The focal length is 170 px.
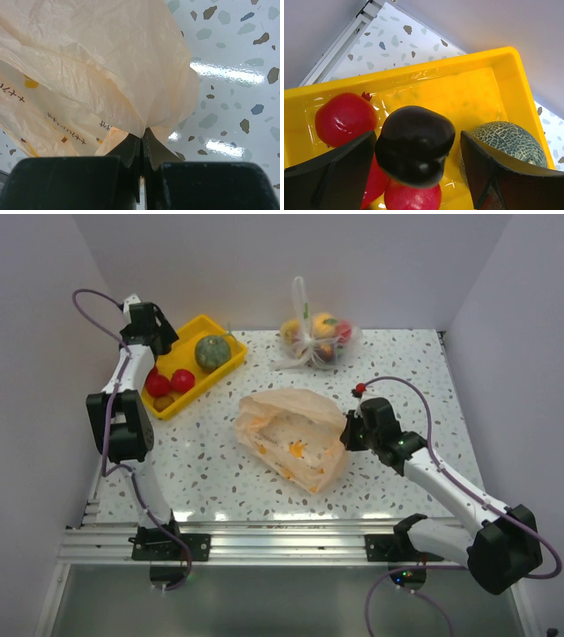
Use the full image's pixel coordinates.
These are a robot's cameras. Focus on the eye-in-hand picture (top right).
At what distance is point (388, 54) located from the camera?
0.989 feet

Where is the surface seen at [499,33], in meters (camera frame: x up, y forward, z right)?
(0.119, 0.276, 0.118)

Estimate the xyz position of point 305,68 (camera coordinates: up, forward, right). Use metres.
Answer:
(0.064, 0.287, -0.206)

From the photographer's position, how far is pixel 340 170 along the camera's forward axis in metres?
0.09

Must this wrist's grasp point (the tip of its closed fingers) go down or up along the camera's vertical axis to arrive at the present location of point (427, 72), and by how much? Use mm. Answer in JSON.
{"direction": "up", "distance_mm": 77}

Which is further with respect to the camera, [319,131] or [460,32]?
[460,32]

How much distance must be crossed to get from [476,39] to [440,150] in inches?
10.01

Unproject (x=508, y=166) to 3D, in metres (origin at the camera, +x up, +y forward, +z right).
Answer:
(-0.026, 0.073, 0.035)

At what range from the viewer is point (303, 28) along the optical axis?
0.24 meters

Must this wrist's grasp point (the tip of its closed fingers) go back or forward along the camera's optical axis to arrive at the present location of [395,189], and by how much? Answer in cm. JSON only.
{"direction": "forward", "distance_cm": 7.0}

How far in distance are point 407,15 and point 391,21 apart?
3.9 centimetres

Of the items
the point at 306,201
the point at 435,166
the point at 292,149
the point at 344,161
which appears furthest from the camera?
the point at 292,149

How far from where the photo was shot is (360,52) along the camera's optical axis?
0.957 ft

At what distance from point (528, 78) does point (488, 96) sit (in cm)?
8.7

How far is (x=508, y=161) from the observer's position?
80mm

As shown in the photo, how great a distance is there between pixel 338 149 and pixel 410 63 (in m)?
0.23

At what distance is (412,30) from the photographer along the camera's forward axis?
0.32 meters

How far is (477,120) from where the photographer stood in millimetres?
322

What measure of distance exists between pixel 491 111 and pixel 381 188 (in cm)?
23.7

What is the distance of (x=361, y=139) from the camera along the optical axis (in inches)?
4.65

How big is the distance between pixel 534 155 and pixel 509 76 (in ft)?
0.49

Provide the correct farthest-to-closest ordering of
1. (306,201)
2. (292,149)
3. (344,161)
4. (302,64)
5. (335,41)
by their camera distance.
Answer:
(335,41) > (302,64) > (292,149) > (344,161) > (306,201)

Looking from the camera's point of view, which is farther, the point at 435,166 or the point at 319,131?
the point at 319,131

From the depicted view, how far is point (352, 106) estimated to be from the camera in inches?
8.40

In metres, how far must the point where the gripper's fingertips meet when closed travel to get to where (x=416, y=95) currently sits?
0.16

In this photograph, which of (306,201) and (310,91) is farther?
(310,91)

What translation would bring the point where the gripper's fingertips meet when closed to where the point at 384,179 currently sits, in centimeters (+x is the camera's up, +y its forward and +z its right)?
(-7.3, 7.6, -4.7)
